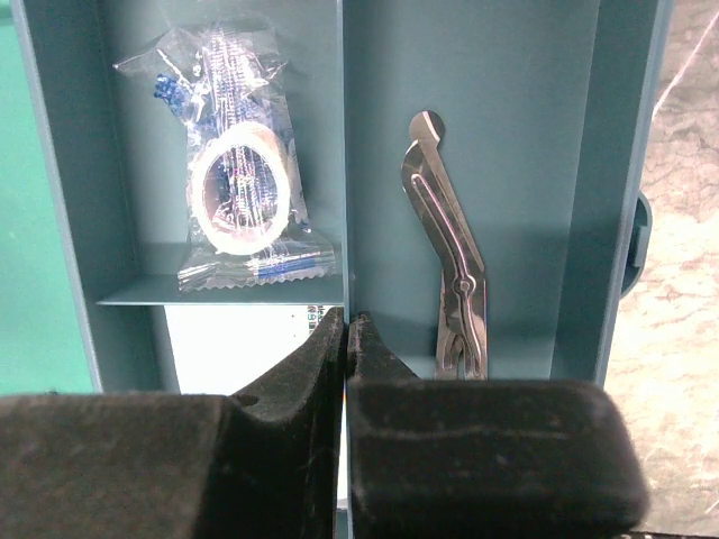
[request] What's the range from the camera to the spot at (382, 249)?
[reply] approx. 14.6 cm
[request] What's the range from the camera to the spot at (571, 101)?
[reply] approx. 13.5 cm
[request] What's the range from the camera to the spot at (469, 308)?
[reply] approx. 15.4 cm
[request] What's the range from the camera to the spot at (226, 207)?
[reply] approx. 12.2 cm
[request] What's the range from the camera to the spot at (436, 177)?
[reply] approx. 14.0 cm
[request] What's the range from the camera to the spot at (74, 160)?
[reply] approx. 12.1 cm
